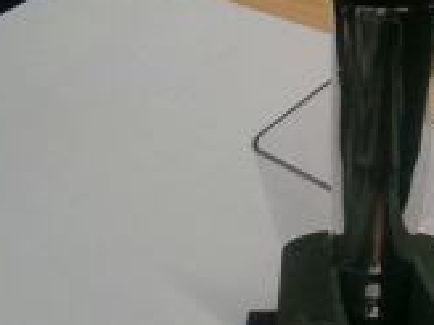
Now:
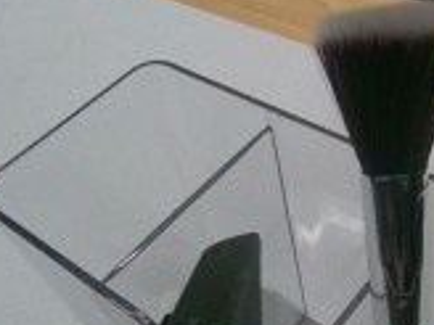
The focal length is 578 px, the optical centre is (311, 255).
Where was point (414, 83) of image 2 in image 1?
moved
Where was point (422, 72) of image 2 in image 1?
moved
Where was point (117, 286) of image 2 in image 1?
hidden
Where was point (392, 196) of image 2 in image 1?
moved
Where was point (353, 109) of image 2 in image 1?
moved
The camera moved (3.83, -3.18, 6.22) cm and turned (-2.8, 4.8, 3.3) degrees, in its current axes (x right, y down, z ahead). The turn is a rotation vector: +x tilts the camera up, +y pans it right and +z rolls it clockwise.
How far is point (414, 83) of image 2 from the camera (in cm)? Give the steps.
In image 1: it moved, so can't triangulate
Depth by eye ≈ 9.7 cm
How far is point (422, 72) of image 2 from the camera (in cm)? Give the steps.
In image 1: it moved, so can't triangulate
Depth by eye ≈ 9.5 cm
